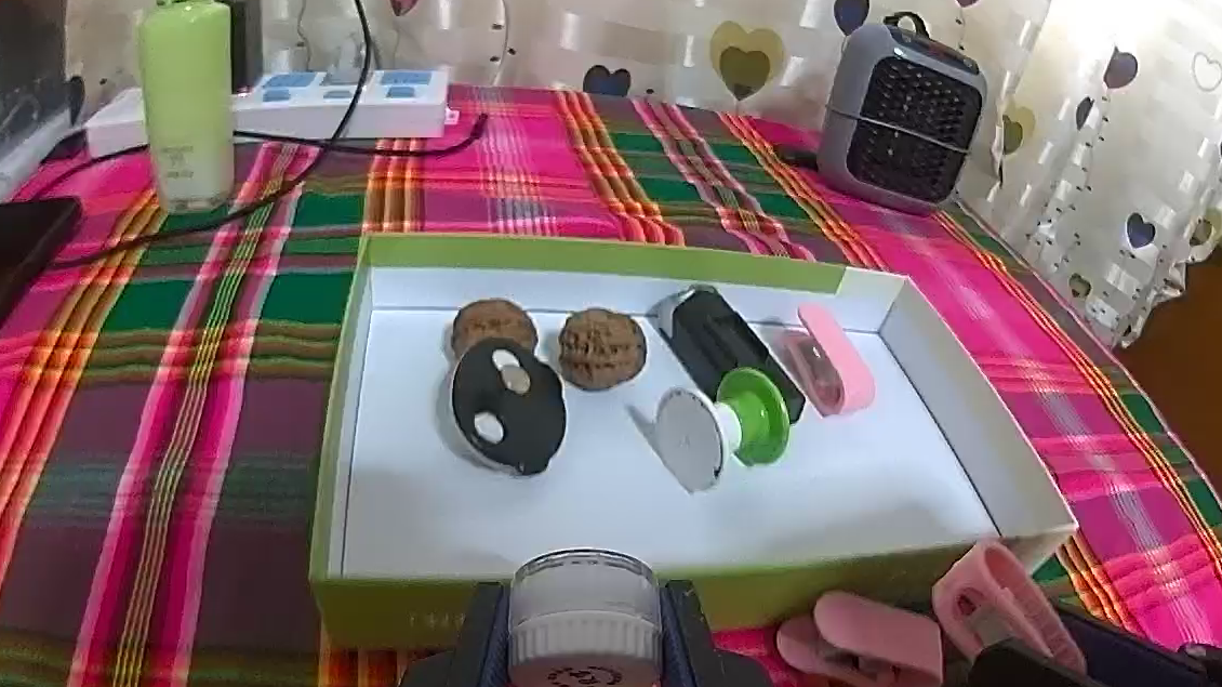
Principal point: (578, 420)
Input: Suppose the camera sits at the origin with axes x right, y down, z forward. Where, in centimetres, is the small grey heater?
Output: [22.3, -20.9, 39.0]
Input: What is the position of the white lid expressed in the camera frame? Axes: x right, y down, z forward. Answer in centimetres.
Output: [0.0, 3.0, 10.4]
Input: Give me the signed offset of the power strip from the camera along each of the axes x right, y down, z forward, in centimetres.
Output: [-15.4, -20.9, 36.0]
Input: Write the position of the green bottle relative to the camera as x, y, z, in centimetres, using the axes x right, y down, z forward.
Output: [-18.8, -16.9, 24.2]
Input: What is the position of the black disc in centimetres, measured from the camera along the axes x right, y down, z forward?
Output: [-2.3, -0.7, 20.3]
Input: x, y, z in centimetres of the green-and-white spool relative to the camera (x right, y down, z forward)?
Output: [4.6, -0.1, 20.2]
